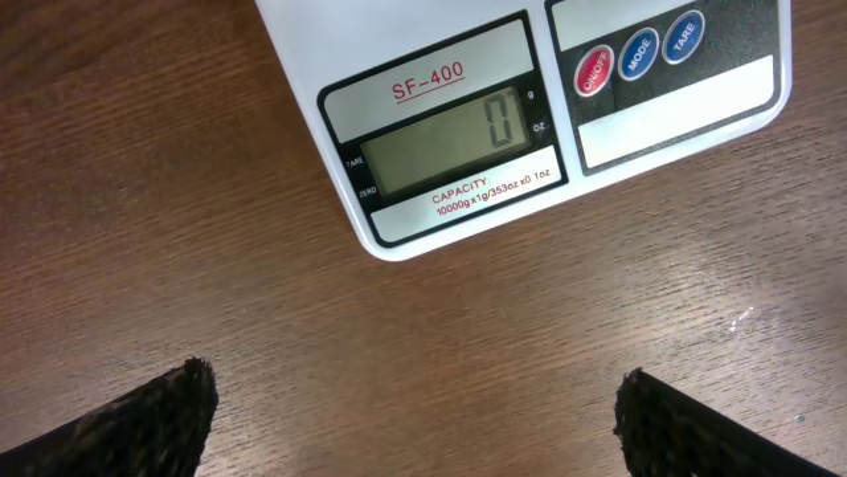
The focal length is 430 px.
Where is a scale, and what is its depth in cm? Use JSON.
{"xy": [437, 60], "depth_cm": 12.9}
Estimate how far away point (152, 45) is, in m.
0.146
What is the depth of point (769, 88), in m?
0.139
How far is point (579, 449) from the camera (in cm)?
18.8
